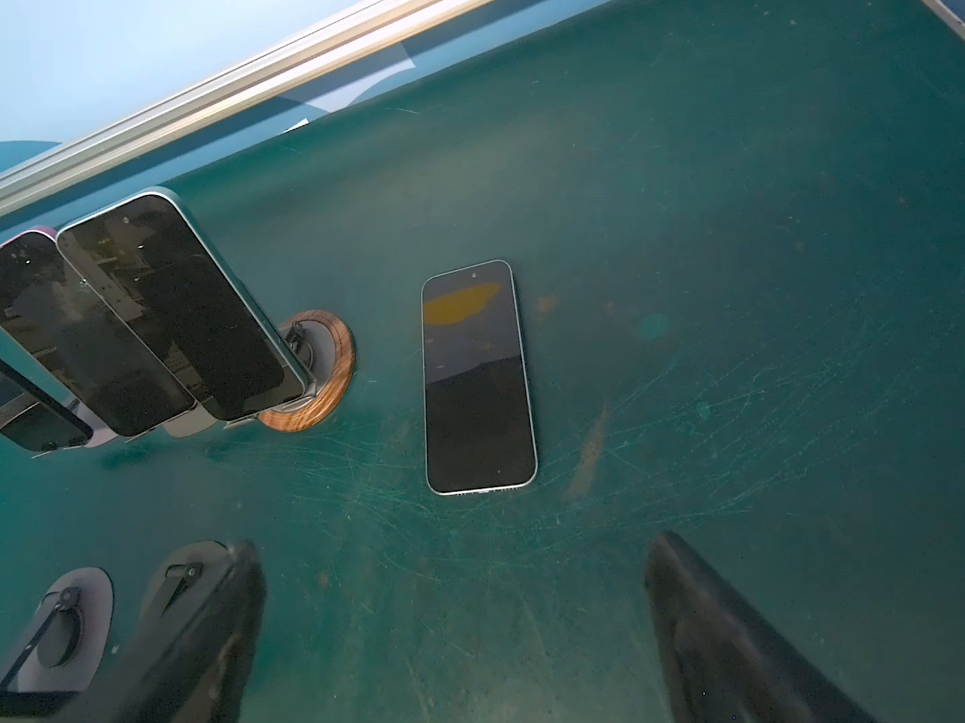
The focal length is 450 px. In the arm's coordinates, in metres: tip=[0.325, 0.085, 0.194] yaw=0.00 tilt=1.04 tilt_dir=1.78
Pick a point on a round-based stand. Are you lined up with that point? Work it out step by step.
Round-based stand: at (318, 337)
Spot straight below the gripper: (558, 578)
Gap right in the image ≈ -0.166 m
Gap up in the image ≈ 0.160 m
Image right, in the arm's axes = (cos(yaw), sin(yaw)) = (cos(0.00), sin(0.00)) = (1.000, 0.000)
Image up, in the arm's axes = (-sin(yaw), cos(yaw)) = (0.000, 1.000)
Move = gap right × image right + gap up × image up = -0.166 × (1.000, 0.000) + 0.160 × (0.000, 1.000) = (-0.166, 0.160) m
New position = tip + move = (0.325, 0.085) + (-0.166, 0.160) = (0.159, 0.245) m
Length of the move = √((-0.166)² + 0.160²) = 0.231 m
Lined up (within 0.02 m)? 0.231 ≥ 0.02, so no
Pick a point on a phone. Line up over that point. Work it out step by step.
Phone: at (479, 441)
Spot straight below the gripper: (558, 578)
Gap right in the image ≈ -0.037 m
Gap up in the image ≈ 0.071 m
Image right, in the arm's axes = (cos(yaw), sin(yaw)) = (cos(0.00), sin(0.00)) = (1.000, 0.000)
Image up, in the arm's axes = (-sin(yaw), cos(yaw)) = (0.000, 1.000)
Move = gap right × image right + gap up × image up = -0.037 × (1.000, 0.000) + 0.071 × (0.000, 1.000) = (-0.037, 0.071) m
New position = tip + move = (0.325, 0.085) + (-0.037, 0.071) = (0.288, 0.156) m
Length of the move = √((-0.037)² + 0.071²) = 0.080 m
Lined up to begin with (within 0.02 m)? 0.080 ≥ 0.02, so no
